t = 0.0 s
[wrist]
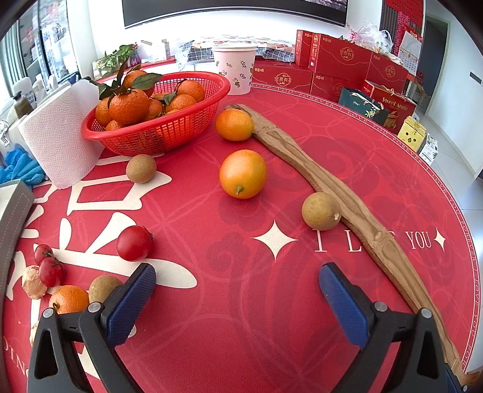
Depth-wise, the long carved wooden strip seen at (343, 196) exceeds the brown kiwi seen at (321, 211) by 2.5 centimeters.
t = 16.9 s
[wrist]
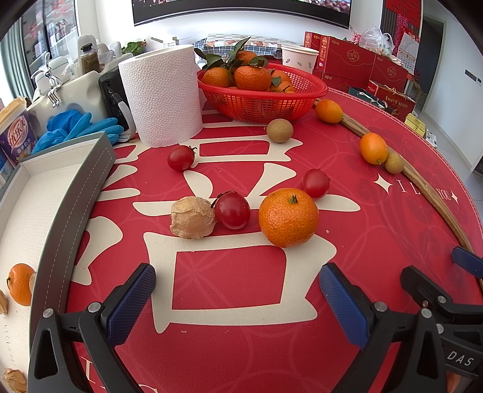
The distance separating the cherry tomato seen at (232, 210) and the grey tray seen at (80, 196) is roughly 12.1 centimeters.
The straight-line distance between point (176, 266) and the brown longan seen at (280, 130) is 14.7 centimeters.
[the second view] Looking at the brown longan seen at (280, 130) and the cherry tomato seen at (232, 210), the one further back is the brown longan.
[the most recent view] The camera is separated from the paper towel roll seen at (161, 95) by 14.8 centimeters.
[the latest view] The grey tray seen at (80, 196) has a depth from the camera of 11.4 centimeters.
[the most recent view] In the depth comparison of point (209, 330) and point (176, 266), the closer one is point (209, 330).
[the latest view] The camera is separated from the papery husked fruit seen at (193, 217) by 11.0 centimeters.
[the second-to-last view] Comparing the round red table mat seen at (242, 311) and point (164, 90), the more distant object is point (164, 90).
